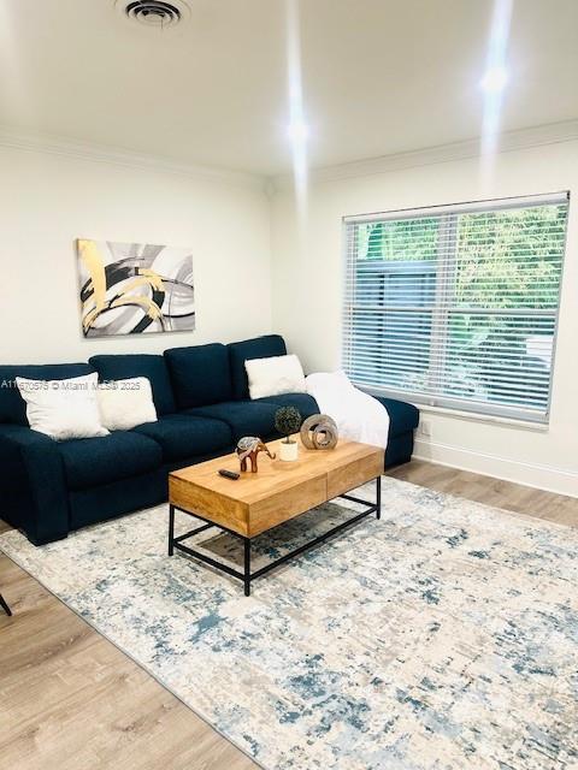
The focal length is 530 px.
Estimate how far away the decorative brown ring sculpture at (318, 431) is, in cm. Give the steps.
Endpoints: (299, 431), (337, 431)
Physical span ~ 23.4 cm
Span in the image = 337 - 299 = 38 px
Depth = focal length * physical span / span in the image = 530 * 23.4 / 38 = 326.4 cm
